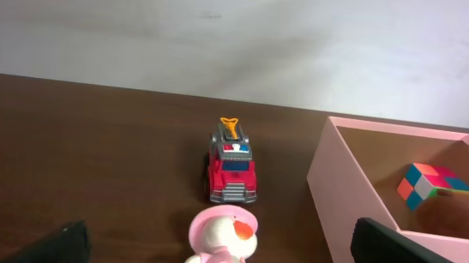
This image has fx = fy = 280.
Would moving the gripper rightward in the image take it from the toy truck toward the brown plush animal? yes
To give the pale toy more sideways clearance from the multicolour cube at (429, 178), which way should the pale toy be slid in the image, left or right? left
If this photo were flipped top-to-bottom, on which side would the brown plush animal appear, right or left? right
Splitting the photo into two halves along a vertical line through the gripper, is the multicolour cube at (429, 178) found in the right or left part? right
